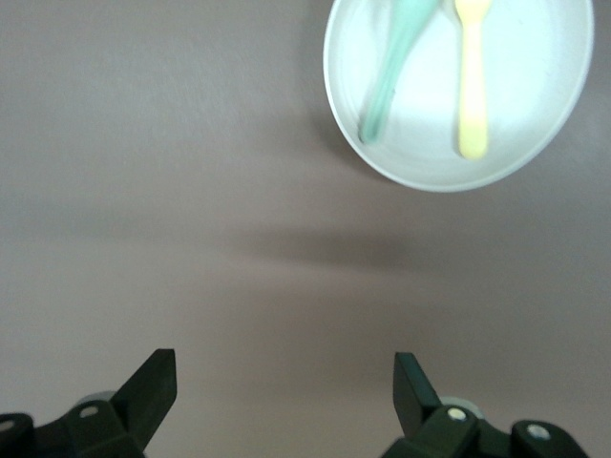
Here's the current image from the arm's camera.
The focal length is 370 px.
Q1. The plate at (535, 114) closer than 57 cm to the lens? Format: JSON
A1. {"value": true}

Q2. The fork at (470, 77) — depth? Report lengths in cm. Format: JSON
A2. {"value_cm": 29.7}

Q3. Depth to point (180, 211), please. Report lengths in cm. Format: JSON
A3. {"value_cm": 33.8}

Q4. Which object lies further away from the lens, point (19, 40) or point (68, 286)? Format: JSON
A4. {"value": "point (68, 286)"}

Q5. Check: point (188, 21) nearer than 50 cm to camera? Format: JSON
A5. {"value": true}

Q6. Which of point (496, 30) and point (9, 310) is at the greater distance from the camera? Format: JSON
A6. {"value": "point (9, 310)"}

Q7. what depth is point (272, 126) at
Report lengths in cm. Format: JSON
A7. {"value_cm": 31.6}

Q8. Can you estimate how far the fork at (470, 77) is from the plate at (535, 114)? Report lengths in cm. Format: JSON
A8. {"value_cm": 6.4}

